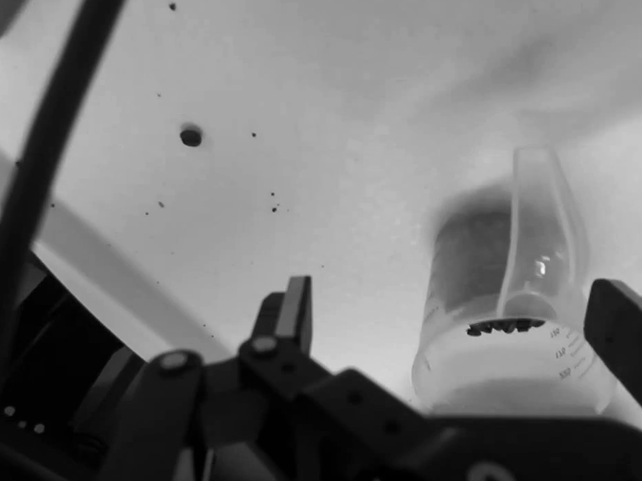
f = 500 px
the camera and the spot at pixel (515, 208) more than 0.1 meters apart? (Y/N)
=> Y
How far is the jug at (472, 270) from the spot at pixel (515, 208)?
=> approximately 0.047 meters
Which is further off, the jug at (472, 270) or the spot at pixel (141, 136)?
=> the spot at pixel (141, 136)
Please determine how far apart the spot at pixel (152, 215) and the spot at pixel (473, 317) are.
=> approximately 0.203 meters
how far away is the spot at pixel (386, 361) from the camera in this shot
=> approximately 0.357 meters
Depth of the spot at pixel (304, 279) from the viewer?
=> approximately 0.152 meters
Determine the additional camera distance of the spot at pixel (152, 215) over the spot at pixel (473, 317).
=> approximately 0.112 meters
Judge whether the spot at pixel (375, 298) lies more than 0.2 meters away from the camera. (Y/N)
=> Y
